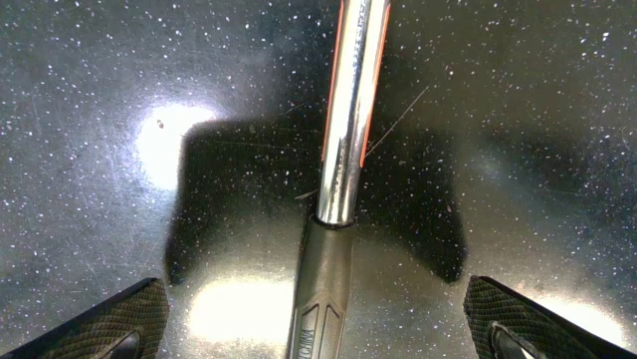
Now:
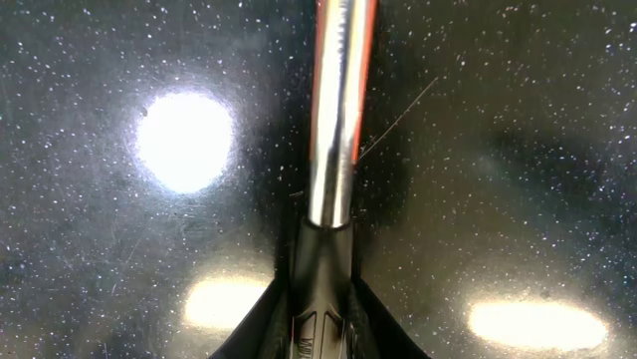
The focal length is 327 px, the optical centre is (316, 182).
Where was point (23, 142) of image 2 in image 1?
[50, 154]
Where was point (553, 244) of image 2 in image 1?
[544, 239]
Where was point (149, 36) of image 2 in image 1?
[165, 56]
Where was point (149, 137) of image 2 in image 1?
[165, 147]
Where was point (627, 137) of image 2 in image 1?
[607, 136]
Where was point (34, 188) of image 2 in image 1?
[60, 197]
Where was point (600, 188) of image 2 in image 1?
[585, 185]
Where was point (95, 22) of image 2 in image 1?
[116, 45]
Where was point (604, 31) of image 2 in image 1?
[579, 40]
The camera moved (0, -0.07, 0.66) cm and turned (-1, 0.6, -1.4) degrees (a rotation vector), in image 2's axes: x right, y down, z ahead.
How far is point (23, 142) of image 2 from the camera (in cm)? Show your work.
Same point in image 1: (50, 154)
Lens distortion: small
Corrected for the turn = (50, 154) rotated by (1, -0.6, 1.4) degrees = (45, 141)
Parallax in x = 45 - 23 = 22 px
Pixels from centre = 45 - 316 = -271 px
Depth = (focal length · move right - pixels from centre · move ahead) / parallax = (327 · 0 - (-271) · 0.66) / 22 = (0 - (-178.86)) / 22 = 178.86 / 22 = 8.1 cm
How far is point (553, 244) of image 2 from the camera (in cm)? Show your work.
Same point in image 1: (544, 239)
Lens distortion: small
Corrected for the turn = (544, 239) rotated by (1, -0.6, 1.4) degrees = (537, 238)
Parallax in x = 537 - 553 = -16 px
Pixels from centre = 537 - 316 = 221 px
Depth = (focal length · move right - pixels from centre · move ahead) / parallax = (327 · 0 - 221 · 0.66) / (-16) = (0 - 145.86) / (-16) = -145.86 / (-16) = 9.1 cm
